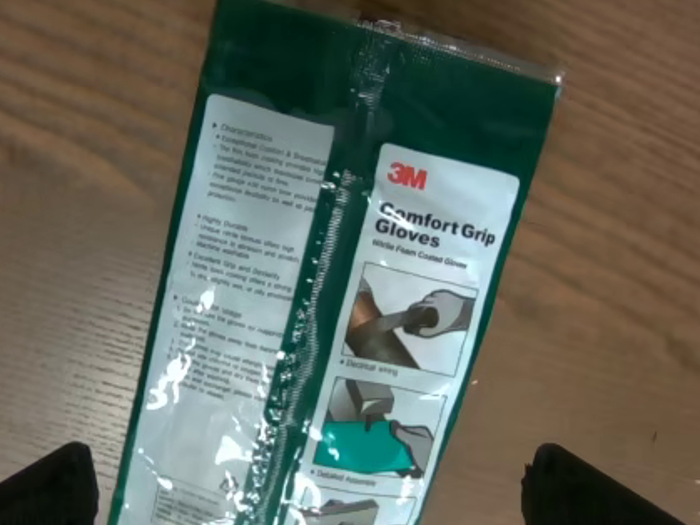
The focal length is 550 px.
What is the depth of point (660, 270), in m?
0.25
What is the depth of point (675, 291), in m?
0.25
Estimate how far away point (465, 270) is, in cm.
22.3
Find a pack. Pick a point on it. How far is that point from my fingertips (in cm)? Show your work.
Where the fingertips would meet: pixel (304, 473), depth: about 9.5 cm
Pack: pixel (366, 136), depth: about 21.2 cm
Ahead = object depth - fingertip depth = 21.2 - 9.5 = 11.7 cm
Right of the fingertips: about 2.3 cm
Down from the fingertips: about -9.0 cm
Distance = sqrt(ahead^2 + right^2 + down^2) = sqrt(11.7^2 + 2.3^2 + (-9.0)^2) = 14.9 cm
